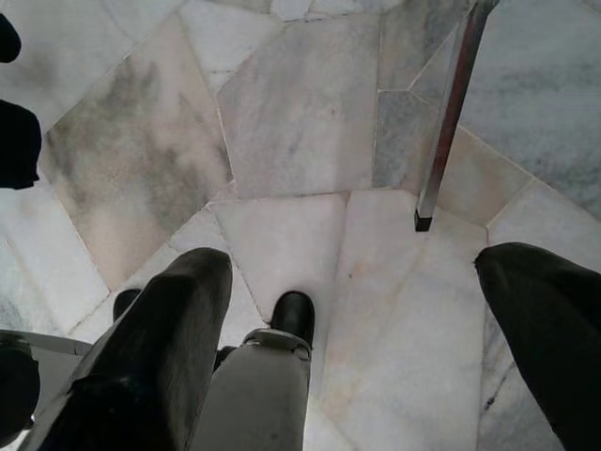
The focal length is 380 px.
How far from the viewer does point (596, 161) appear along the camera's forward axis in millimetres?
631

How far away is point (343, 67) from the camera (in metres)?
0.669

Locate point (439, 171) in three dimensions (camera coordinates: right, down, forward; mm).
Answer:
(191, -69, 521)

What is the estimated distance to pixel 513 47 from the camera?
0.648 m

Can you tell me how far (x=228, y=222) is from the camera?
2.190 ft

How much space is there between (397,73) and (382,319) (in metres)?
0.425

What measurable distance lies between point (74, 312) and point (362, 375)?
52.3 cm

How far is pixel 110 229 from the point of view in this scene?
685 mm

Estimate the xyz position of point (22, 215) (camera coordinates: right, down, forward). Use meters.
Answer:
(-0.520, -0.012, 0.702)

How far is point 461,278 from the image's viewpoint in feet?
2.071

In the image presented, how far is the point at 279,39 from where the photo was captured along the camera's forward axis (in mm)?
681

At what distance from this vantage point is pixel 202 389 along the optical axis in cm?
7.7

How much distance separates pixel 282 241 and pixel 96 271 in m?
0.343

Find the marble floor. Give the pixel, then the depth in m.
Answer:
(292, 114), 0.671 m

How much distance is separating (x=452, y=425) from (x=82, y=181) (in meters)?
0.773
